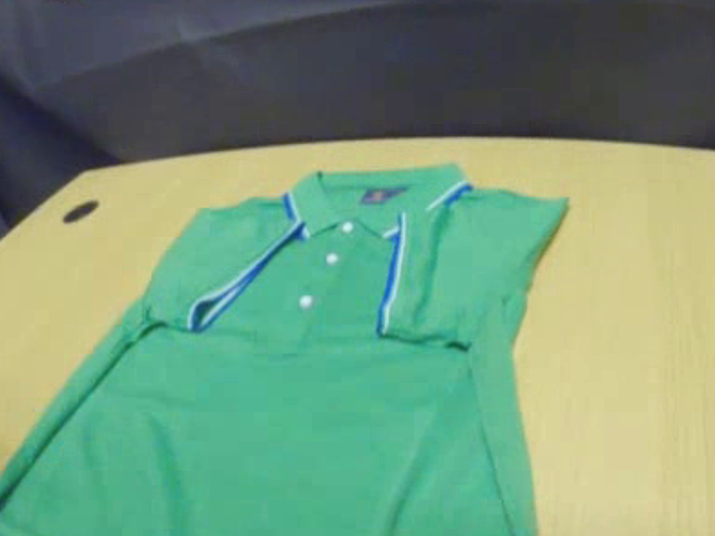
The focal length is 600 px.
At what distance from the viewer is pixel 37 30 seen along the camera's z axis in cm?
71.2

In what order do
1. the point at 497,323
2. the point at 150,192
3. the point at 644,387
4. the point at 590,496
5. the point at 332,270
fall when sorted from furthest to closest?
the point at 150,192, the point at 332,270, the point at 497,323, the point at 644,387, the point at 590,496

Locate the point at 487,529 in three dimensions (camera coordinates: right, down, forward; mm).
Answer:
(60, 137, 240)

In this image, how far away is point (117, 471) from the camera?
320mm

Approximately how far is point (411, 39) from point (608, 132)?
24.1 cm

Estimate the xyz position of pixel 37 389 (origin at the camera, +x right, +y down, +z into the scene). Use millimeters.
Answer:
(-267, 98, 420)

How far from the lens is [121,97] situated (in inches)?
30.30

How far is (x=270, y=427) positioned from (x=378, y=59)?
0.486 m

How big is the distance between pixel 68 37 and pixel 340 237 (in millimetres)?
592

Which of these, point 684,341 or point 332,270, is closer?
point 684,341

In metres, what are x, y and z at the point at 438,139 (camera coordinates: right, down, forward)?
(0.091, -0.175, 0.669)

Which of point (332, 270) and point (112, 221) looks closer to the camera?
point (332, 270)

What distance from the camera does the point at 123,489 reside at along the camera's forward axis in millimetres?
307

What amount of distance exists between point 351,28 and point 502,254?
368 millimetres

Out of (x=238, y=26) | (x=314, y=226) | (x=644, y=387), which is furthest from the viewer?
(x=238, y=26)

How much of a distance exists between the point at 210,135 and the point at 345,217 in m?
0.356

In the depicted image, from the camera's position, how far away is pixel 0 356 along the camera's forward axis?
480 mm

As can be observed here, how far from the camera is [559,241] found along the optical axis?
1.442 feet

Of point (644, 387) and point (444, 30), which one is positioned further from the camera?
point (444, 30)

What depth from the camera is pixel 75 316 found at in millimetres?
502

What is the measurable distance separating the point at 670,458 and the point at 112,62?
0.830 m

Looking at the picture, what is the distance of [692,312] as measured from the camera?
338 millimetres

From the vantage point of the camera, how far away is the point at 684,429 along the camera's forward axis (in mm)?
261
